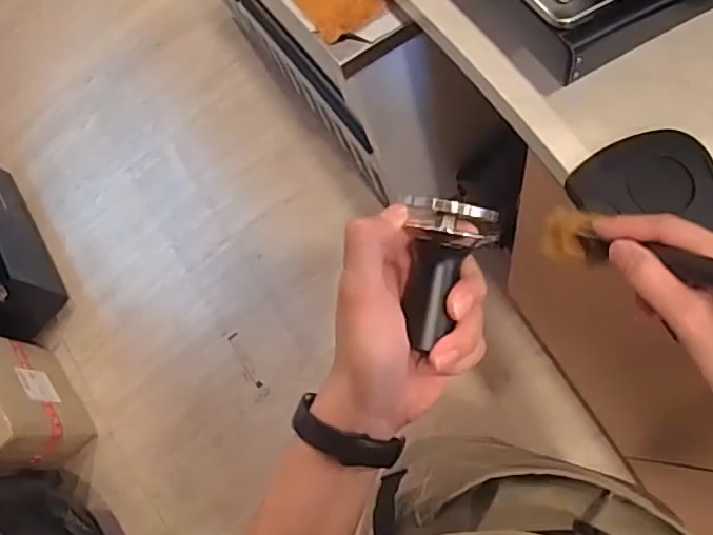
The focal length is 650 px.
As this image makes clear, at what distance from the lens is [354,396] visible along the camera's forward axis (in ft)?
1.167

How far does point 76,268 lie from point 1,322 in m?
0.278

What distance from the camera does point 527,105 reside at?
0.641m

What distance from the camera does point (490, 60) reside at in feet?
2.182

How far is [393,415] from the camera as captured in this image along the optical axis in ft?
1.202

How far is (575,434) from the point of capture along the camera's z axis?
135.9 cm

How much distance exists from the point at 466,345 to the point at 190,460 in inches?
51.76

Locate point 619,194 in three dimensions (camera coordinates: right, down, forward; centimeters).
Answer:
(25.2, -8.0, 59.8)

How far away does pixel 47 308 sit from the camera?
1672mm

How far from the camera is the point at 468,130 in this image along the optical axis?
4.068 ft

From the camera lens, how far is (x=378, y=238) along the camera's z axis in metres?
0.349

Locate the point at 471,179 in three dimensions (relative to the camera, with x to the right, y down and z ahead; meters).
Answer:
(0.225, -0.180, 1.285)

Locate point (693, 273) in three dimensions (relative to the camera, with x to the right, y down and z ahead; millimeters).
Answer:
(178, -3, 315)

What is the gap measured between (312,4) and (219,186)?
3.052 feet

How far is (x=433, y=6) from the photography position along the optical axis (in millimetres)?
710

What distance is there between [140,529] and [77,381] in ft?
1.441
